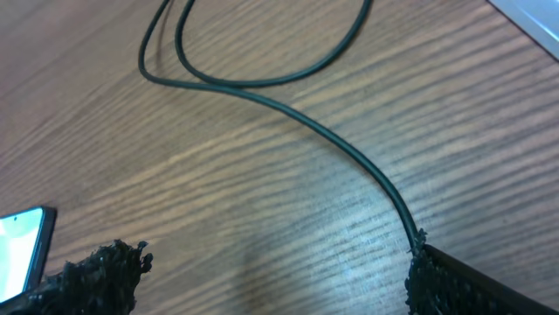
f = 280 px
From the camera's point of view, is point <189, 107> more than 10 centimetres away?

yes

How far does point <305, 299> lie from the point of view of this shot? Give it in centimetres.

That's 13.3 centimetres.

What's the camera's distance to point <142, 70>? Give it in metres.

Its depth is about 0.215 metres.

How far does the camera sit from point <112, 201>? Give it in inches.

Depth: 8.2 inches.

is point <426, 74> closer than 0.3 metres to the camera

yes

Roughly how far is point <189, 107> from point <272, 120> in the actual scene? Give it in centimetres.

Roughly 7.4 centimetres in a straight line.

